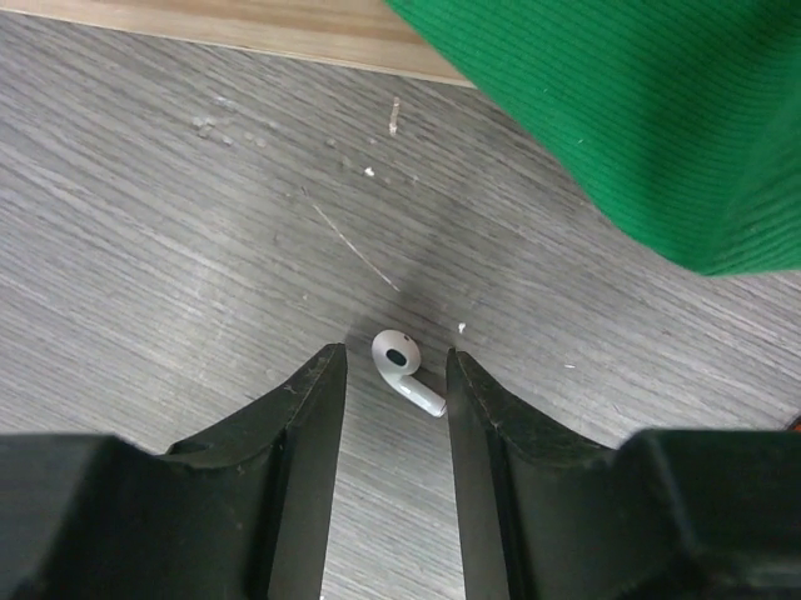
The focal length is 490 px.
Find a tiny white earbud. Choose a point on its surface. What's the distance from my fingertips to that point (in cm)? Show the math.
Where the fingertips would meet: pixel (393, 357), depth ≈ 14.9 cm
Tiny white earbud: pixel (396, 355), depth ≈ 14.6 cm
Ahead = object depth - fingertip depth = 14.6 - 14.9 = -0.3 cm
Right of the fingertips ≈ 0.1 cm
Down from the fingertips ≈ -0.1 cm
Total distance = √(ahead² + right² + down²) = √((-0.3)² + 0.1² + (-0.1)²) = 0.3 cm
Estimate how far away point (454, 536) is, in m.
0.163
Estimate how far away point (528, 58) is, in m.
0.086
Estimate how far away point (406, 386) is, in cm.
15.0
